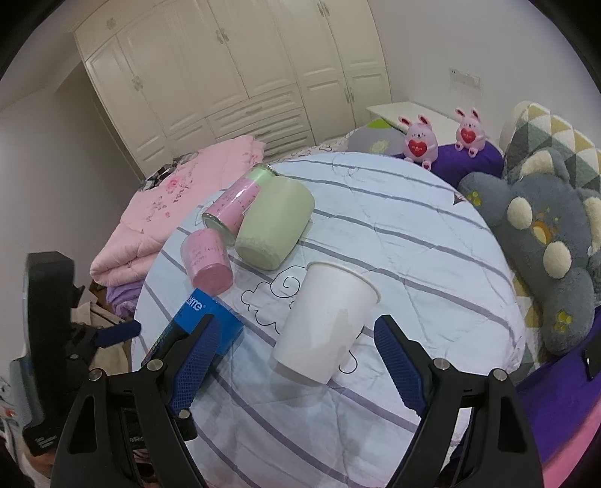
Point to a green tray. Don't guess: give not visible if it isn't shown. not visible
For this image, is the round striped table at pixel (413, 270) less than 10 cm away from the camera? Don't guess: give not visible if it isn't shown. No
